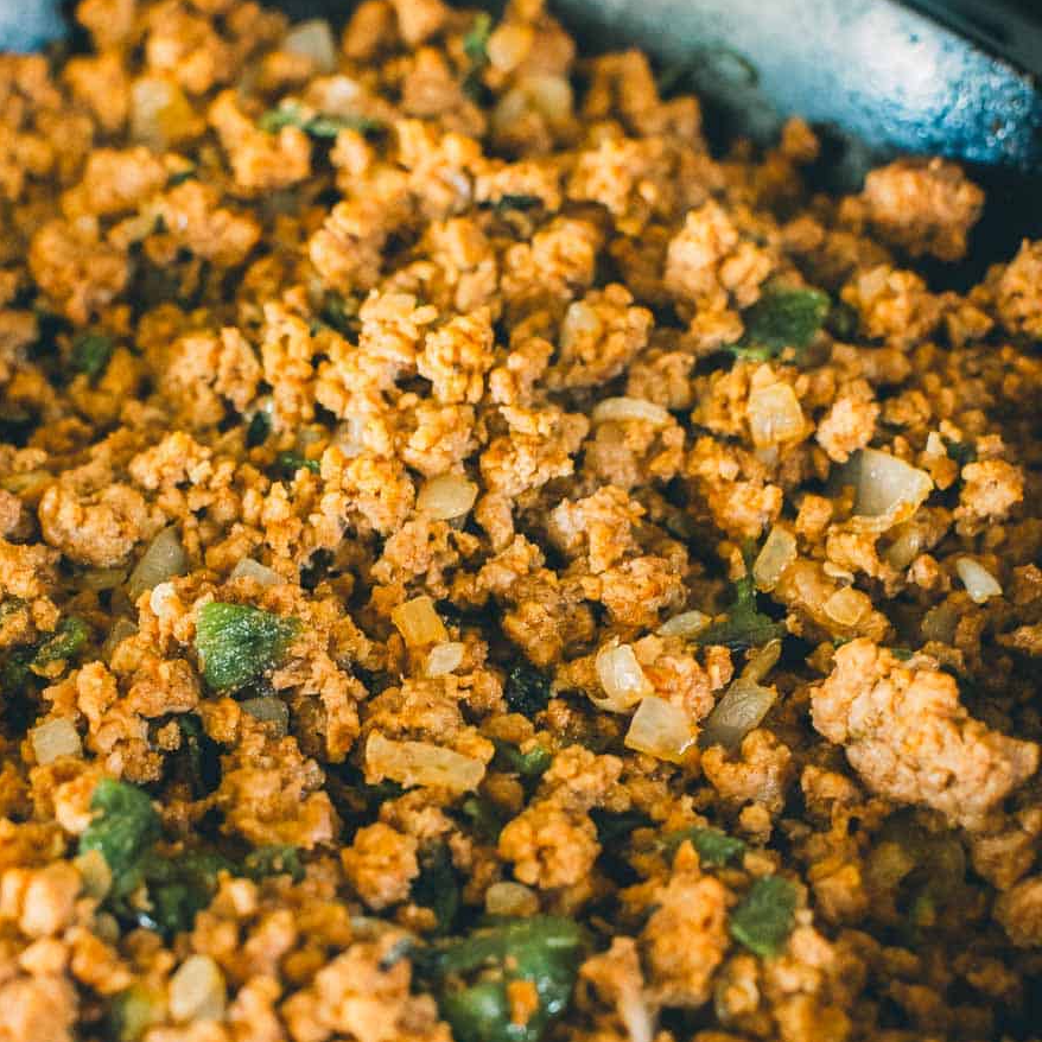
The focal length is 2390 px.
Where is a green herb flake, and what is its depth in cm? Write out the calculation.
Pixel: (496, 976)
Edges: (449, 1024), (582, 928)
Size in pixels = sqrt((582 - 449)**2 + (1024 - 928)**2) = 164 px
Real size ~ 2.7 cm
Distance from the camera = focal length * real size / size in pixels = 2390 * 2.7 / 164 = 39.3 cm
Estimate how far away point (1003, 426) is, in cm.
48.1
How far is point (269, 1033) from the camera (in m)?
0.38
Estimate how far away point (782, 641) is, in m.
0.45
